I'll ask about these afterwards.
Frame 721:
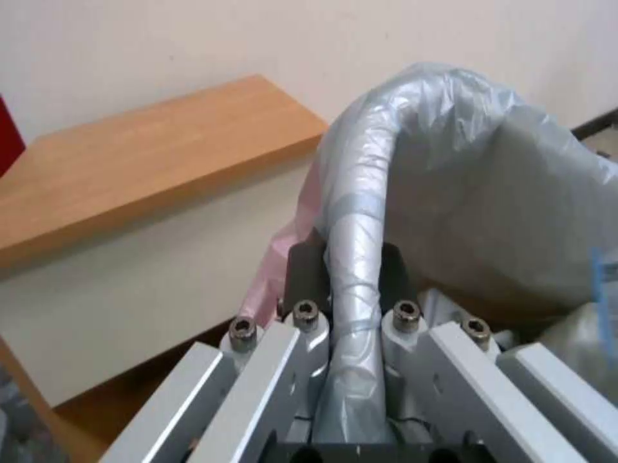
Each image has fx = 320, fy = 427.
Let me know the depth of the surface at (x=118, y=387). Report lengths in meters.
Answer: 0.567
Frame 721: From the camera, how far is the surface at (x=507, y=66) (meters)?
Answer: 0.904
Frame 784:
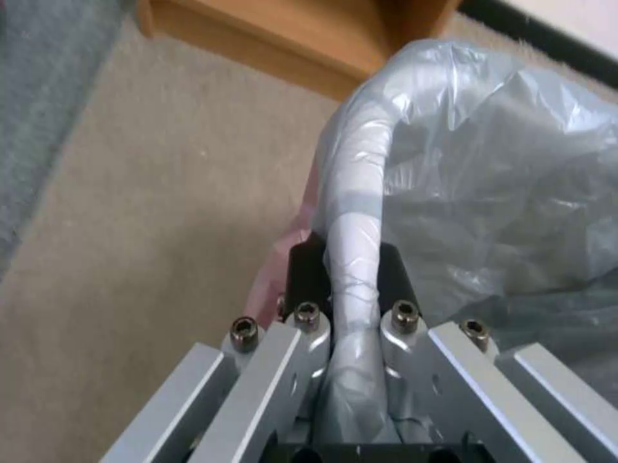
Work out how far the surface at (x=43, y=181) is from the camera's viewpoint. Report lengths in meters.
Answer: 0.347
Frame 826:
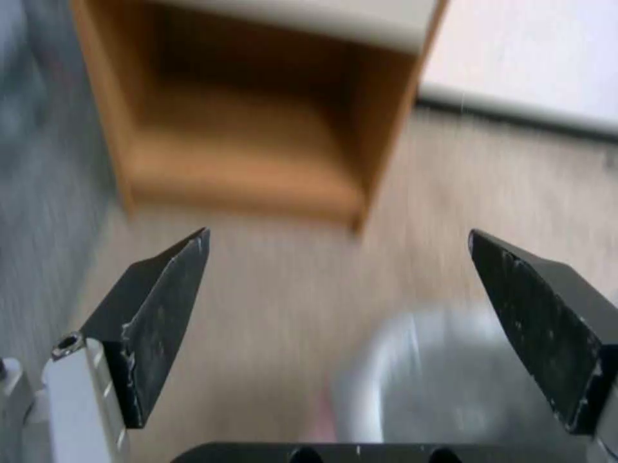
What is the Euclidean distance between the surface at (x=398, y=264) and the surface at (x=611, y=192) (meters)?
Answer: 0.694
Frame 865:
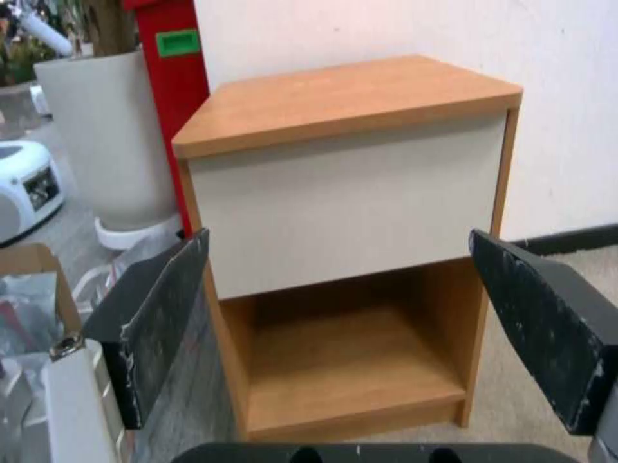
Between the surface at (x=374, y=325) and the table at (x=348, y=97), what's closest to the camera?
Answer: table at (x=348, y=97)
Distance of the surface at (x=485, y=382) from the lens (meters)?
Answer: 0.613
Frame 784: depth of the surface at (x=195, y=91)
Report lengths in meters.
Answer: 0.441
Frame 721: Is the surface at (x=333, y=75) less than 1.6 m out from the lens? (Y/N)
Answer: Y.
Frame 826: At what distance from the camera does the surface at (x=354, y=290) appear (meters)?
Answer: 0.514
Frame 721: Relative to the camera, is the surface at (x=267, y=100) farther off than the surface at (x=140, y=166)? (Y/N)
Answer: Y.
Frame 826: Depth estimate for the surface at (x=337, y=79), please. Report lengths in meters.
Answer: 0.670
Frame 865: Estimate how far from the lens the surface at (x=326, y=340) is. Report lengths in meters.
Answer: 0.628
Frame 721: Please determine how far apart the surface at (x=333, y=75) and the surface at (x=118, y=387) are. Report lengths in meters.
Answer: 0.635
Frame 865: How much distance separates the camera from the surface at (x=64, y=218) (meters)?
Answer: 1.358
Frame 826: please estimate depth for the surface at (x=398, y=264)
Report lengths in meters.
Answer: 0.561
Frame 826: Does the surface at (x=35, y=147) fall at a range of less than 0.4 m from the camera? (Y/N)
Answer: N.
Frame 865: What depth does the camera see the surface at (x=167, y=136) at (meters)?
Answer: 0.790
